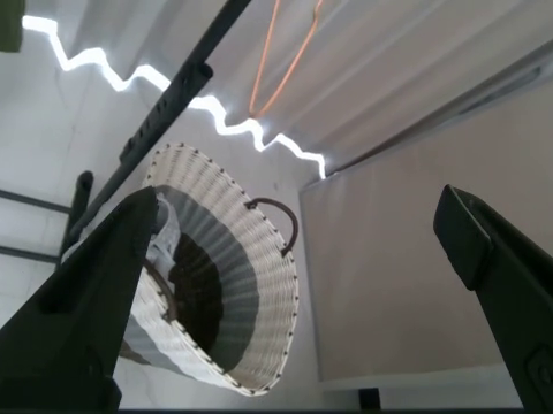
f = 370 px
Checking: how far is pixel <47, 263> from my camera right now?
=> 37.1 inches.
Can you tell if pixel <83, 36> is more than 30 inches away from the camera?
=> Yep.
What's the depth to pixel <288, 294>?
=> 33.3 inches.
Pixel <113, 116>: more than 100 inches from the lens or not?
=> Nope.
Estimate how far from the lens pixel <426, 219> is.
=> 49.0 inches.
does pixel <0, 58> sit closer to the lens than pixel <263, 104> does
=> Yep.
